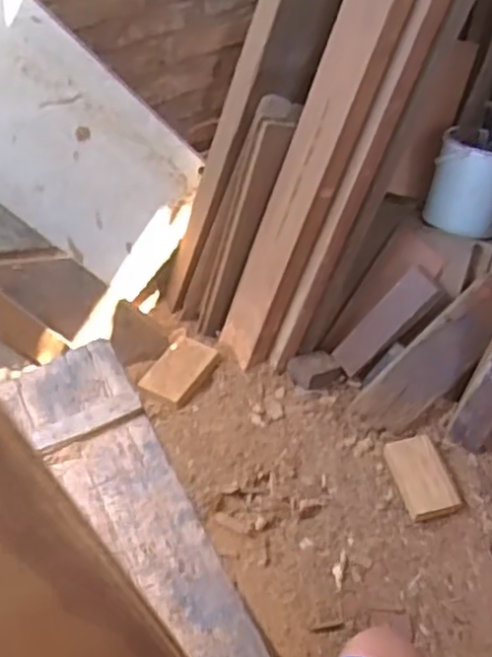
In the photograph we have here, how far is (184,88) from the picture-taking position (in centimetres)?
166.5

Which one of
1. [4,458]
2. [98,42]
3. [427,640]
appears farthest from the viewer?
[98,42]

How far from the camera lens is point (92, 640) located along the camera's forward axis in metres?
0.509

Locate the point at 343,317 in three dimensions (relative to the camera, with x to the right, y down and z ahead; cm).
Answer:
(21.7, -2.4, 158.5)

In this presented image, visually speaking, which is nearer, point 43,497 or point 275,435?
point 43,497

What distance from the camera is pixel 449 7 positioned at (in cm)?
124.0

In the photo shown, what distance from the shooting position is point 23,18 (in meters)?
1.380

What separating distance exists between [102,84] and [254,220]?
39.7 centimetres

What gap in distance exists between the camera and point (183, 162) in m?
1.648

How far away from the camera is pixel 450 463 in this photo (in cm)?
144.5

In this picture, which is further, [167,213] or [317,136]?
[167,213]

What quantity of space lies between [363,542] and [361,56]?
35.02 inches

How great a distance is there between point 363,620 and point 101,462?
67.7 cm

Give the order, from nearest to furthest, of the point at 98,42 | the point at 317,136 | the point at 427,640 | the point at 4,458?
the point at 4,458, the point at 427,640, the point at 317,136, the point at 98,42

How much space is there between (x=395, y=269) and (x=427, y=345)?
0.178 m

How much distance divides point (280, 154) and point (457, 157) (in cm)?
36.0

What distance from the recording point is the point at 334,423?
151.3 cm

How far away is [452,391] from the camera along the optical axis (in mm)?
1492

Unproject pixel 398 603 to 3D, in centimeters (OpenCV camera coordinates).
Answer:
(28.6, 51.4, 128.2)

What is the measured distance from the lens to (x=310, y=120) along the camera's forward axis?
1.389 metres

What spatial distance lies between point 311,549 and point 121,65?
3.518ft

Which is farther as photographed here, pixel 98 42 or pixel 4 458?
pixel 98 42

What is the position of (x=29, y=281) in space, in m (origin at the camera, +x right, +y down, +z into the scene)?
(-0.423, -0.088, 1.449)
